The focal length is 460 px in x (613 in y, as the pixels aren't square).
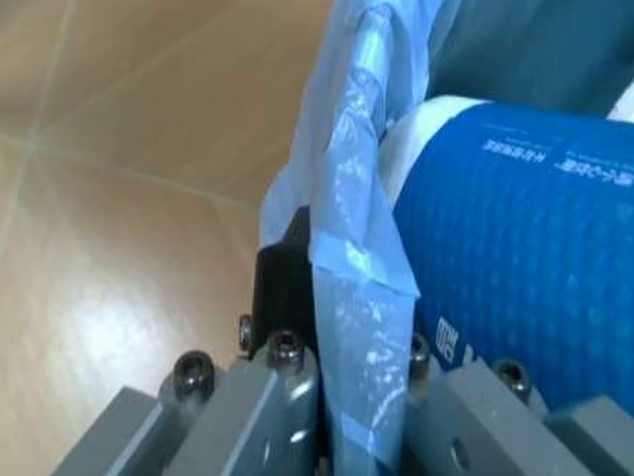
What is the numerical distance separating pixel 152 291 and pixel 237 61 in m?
0.228

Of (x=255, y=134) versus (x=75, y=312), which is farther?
(x=255, y=134)

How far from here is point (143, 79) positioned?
0.516 metres

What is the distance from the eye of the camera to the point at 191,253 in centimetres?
48.6

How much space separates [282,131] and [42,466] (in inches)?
14.16

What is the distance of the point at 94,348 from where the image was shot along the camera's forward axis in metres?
0.447

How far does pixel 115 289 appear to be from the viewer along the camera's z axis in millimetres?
463

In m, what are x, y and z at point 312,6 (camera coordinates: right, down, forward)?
(-0.007, -0.220, 0.579)

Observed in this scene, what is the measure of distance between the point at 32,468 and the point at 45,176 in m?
0.223

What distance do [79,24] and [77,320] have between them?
0.857 feet

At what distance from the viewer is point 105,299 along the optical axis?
45.9 centimetres

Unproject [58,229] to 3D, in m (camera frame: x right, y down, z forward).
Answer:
(-0.273, -0.007, 0.463)

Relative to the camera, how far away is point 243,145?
1.716ft

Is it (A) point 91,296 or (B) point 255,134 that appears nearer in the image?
(A) point 91,296

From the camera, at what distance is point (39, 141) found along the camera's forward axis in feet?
1.569

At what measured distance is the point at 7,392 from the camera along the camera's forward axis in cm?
42.3

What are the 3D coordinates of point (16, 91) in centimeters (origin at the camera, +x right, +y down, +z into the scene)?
(-33.5, -12.2, 48.4)

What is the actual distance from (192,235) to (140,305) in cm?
7.7

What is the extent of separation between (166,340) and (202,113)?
0.198 metres

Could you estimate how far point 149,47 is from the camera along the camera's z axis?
525 mm
